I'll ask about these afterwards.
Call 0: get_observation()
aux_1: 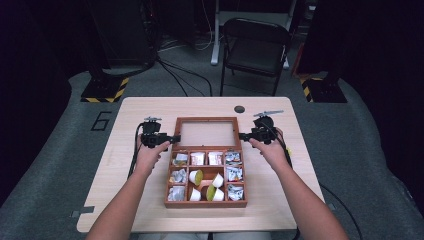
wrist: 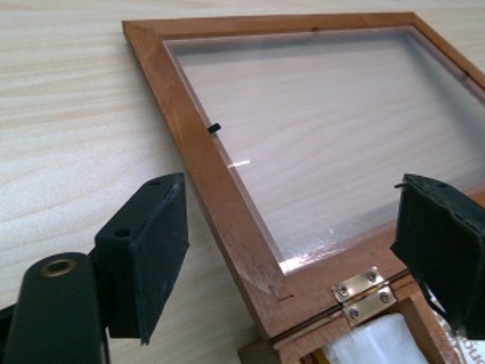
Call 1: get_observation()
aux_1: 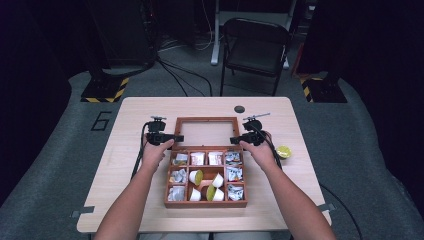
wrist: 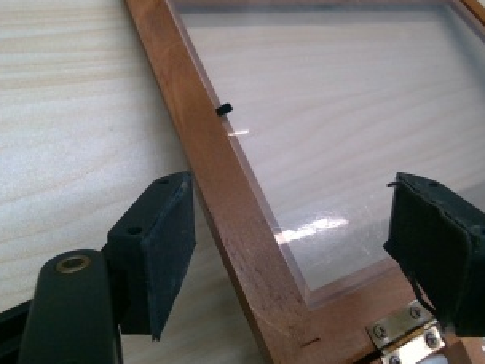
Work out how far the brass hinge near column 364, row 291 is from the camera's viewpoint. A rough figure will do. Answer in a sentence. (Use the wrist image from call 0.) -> From the lens, the brass hinge near column 364, row 291 is about 5 inches away.
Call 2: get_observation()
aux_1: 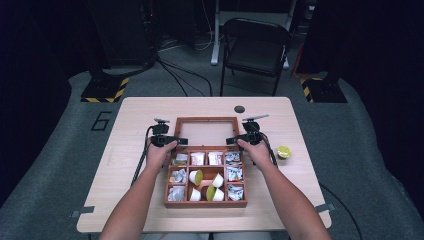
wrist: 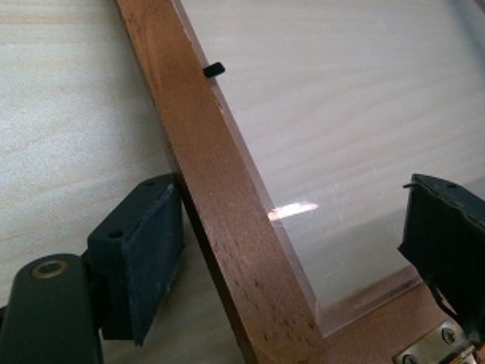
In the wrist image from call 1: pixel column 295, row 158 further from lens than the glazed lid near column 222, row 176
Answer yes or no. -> Yes.
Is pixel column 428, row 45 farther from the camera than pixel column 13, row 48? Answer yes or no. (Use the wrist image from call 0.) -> Yes.
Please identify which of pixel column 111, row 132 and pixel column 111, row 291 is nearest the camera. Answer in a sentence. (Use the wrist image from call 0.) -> In the depth comparison of pixel column 111, row 132 and pixel column 111, row 291, the closer one is pixel column 111, row 291.
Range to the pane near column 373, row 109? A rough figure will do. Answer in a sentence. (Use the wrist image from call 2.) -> The distance from the camera to the pane near column 373, row 109 comes out to 7 inches.
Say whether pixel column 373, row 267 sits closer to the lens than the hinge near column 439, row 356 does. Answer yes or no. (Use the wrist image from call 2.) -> No.
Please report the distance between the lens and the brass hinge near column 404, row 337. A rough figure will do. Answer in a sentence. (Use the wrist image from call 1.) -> From the lens, the brass hinge near column 404, row 337 is about 4 inches away.
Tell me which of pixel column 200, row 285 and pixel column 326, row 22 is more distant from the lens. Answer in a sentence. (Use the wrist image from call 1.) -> Between pixel column 200, row 285 and pixel column 326, row 22, the one lying at greater depth is pixel column 326, row 22.
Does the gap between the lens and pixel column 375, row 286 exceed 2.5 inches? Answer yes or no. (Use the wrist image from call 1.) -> Yes.
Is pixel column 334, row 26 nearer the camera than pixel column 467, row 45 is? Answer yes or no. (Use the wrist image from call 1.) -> Yes.
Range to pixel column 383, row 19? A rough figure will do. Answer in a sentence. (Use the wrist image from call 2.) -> The range from the camera to pixel column 383, row 19 is 8 inches.
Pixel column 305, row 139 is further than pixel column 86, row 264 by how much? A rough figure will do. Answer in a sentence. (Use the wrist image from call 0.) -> Relative to pixel column 86, row 264, pixel column 305, row 139 is further back by 6 inches.
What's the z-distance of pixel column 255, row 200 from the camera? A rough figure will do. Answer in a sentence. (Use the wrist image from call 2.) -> The camera is separated from pixel column 255, row 200 by 3 inches.
